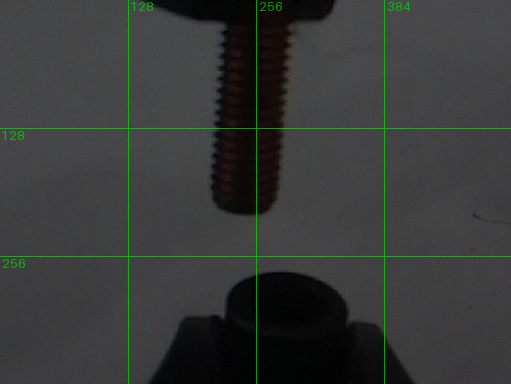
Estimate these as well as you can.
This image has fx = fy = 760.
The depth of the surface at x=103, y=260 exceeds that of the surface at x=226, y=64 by 10.0 in.
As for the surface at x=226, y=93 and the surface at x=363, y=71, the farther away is the surface at x=363, y=71.
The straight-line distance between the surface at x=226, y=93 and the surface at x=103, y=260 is 10.5 in.
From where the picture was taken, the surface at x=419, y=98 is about 12.7 in away.
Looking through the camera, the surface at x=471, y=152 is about 11.5 in away.
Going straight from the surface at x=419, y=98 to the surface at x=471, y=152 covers 1.6 in.
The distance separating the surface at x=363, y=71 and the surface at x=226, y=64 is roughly 10.3 in.
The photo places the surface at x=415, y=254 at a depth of 10.8 in.
